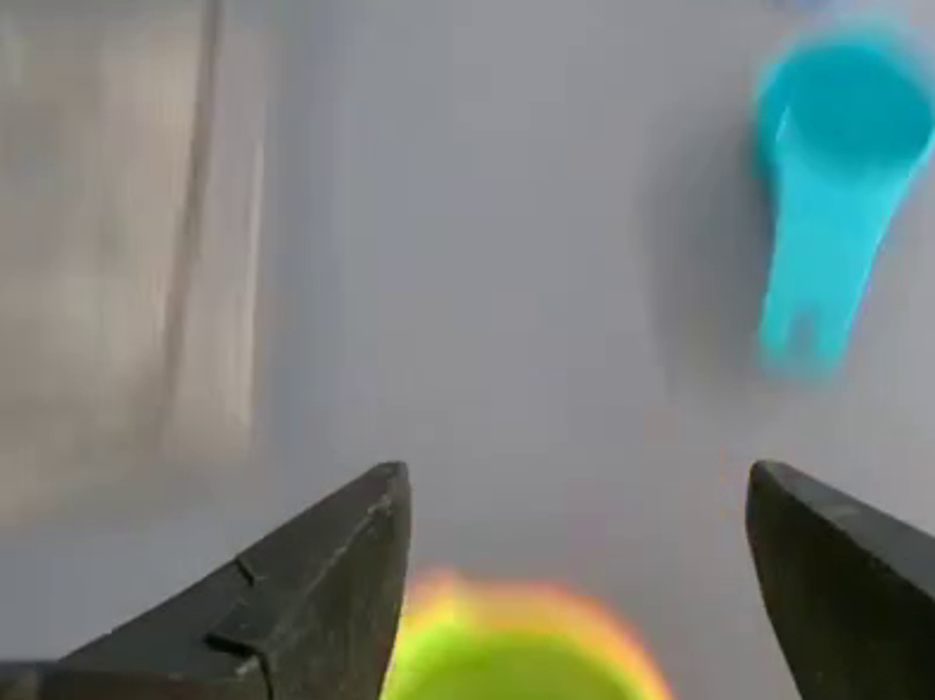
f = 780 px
Question: Which direction should the gripper move sideways to line up with the teal cup?
Answer: Right.

Question: Along the gripper's pointing axis, does a displacement of 7.7cm leave the fingertips short of the plane level with the teal cup? (yes/no)
Answer: Yes.

